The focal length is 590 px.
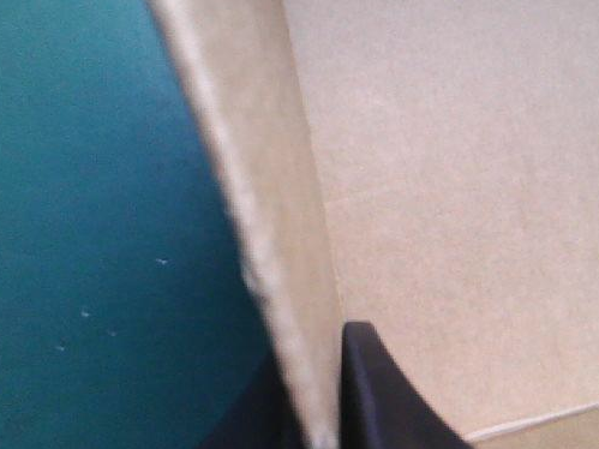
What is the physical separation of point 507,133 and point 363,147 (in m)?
0.04

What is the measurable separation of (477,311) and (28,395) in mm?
145

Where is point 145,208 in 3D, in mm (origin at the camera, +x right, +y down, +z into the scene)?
(-49, -5, 191)

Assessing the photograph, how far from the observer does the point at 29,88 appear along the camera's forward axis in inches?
7.23

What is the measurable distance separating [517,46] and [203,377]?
0.14 metres

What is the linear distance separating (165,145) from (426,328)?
0.325ft

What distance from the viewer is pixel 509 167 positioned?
0.567 ft

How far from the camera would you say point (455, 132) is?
0.17 meters

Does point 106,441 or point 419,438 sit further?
point 106,441

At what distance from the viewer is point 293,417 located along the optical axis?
0.08 metres

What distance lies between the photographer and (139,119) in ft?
0.61

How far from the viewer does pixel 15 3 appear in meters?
0.18

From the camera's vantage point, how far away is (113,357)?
0.649 feet

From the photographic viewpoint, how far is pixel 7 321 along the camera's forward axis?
0.20 m

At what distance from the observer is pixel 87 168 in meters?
0.19

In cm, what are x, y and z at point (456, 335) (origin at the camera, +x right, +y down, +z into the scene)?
(4.8, 3.4, 18.1)

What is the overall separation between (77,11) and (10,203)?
6.2 centimetres

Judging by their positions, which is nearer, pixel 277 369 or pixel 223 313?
pixel 277 369

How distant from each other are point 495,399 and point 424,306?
0.124 feet

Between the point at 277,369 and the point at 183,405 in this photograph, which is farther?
the point at 183,405

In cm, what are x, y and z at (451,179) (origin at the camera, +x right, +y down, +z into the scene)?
(4.5, -1.3, 17.3)
